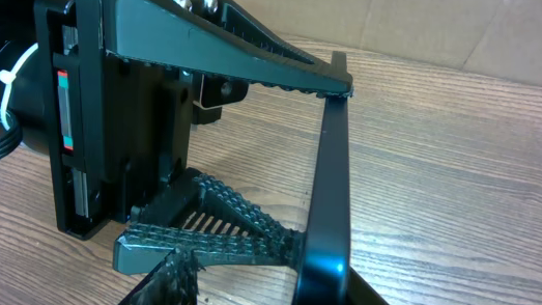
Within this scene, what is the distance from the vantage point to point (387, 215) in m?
0.380

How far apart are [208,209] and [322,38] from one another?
403mm

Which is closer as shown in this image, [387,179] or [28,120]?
[28,120]

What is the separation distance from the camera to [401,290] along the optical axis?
34.3cm

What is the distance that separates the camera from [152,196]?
0.559 feet

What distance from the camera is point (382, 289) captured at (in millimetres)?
344

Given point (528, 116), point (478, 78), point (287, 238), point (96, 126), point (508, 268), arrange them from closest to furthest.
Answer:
point (96, 126) < point (287, 238) < point (508, 268) < point (528, 116) < point (478, 78)

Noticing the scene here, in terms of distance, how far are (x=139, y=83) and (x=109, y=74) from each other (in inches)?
0.81

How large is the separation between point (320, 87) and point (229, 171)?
0.313 metres

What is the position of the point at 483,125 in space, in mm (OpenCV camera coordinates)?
(268, -35, 429)

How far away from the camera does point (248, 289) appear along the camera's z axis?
34.9 centimetres

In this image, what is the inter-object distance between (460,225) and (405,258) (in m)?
0.074

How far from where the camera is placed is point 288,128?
440 mm

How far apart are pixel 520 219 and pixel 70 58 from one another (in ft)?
1.447

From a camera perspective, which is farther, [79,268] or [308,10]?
[308,10]

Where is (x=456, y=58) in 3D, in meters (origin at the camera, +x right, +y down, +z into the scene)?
(0.256, -0.130, 0.466)

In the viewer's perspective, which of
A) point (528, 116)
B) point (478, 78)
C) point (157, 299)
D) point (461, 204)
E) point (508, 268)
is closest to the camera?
point (157, 299)

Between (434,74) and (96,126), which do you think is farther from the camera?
(434,74)

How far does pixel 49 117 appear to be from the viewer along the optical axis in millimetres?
118

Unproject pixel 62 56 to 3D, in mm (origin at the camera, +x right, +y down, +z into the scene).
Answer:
(-68, -31, 106)

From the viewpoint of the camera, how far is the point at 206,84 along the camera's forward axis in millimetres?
198

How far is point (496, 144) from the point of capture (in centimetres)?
41.6

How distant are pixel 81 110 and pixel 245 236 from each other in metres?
0.088
